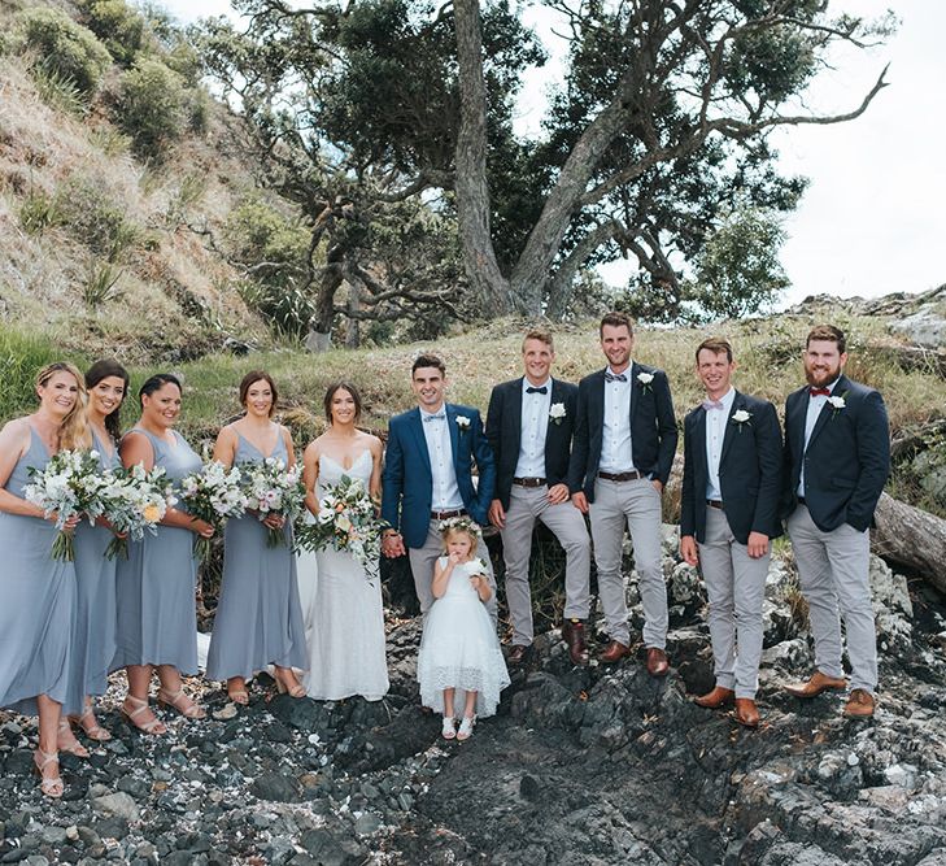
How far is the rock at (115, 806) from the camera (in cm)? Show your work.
Edges: (92, 799), (138, 813)
True size ≈ 26.2 cm
Size in the image = √((138 - 92)² + (813 - 799)²) = 48 px
Focal length ≈ 1020 px
Distance = focal length · true size / size in the image = 1020 · 26.2 / 48 = 556.8 cm
